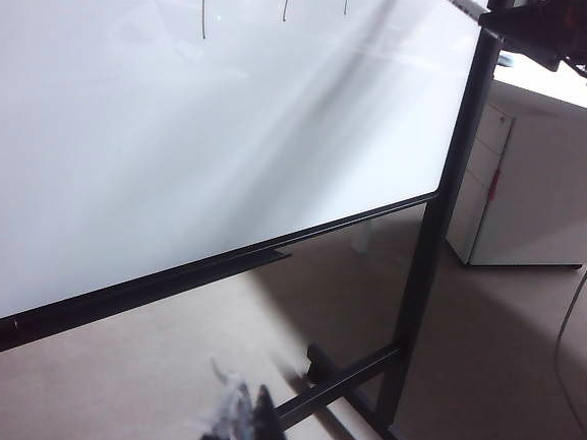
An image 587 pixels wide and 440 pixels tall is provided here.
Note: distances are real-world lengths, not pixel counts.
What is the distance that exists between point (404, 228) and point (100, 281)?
179.2 centimetres

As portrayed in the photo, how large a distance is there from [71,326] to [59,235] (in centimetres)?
8.7

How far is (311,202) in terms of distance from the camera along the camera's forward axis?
0.57m

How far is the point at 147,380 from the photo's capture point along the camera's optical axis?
124.8cm

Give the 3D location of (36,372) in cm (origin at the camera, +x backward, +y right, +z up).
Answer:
(-125.0, -69.1, -41.0)

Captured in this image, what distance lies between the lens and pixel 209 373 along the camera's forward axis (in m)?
1.28

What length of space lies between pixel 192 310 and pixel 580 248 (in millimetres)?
1495

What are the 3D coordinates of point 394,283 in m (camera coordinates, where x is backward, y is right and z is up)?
(-1.717, 0.375, -0.235)

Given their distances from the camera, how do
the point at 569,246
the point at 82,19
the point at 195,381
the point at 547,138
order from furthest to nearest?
1. the point at 569,246
2. the point at 547,138
3. the point at 195,381
4. the point at 82,19

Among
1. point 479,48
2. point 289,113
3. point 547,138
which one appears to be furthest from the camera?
point 547,138

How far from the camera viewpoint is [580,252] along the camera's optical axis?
6.000 feet

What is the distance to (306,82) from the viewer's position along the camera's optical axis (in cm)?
48.6

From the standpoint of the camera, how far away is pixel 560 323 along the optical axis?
5.142 feet

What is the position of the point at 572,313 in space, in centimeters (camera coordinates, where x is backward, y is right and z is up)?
(-162.4, 97.6, -32.8)

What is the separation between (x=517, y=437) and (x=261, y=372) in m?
0.68

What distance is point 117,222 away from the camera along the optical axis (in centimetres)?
43.1

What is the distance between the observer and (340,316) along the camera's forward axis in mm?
1530

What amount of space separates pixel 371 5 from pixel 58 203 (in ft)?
1.20

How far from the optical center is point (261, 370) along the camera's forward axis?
4.277 feet

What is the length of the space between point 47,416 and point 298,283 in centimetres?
85.7

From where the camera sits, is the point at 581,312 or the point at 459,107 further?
the point at 581,312

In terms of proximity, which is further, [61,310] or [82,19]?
[61,310]

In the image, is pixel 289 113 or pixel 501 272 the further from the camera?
pixel 501 272
